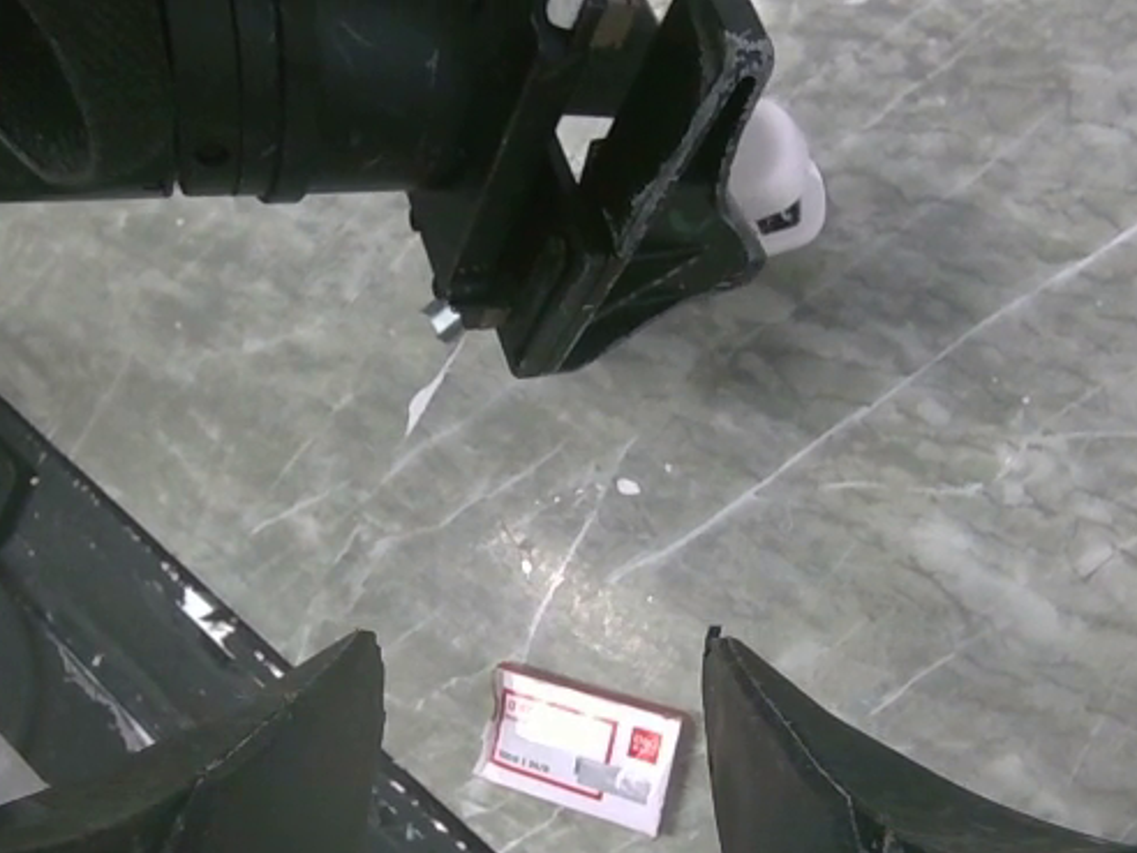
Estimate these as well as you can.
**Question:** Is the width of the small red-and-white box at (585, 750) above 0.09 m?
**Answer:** No

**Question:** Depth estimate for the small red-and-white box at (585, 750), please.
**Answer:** About 0.297 m

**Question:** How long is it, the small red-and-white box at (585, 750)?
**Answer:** About 0.064 m

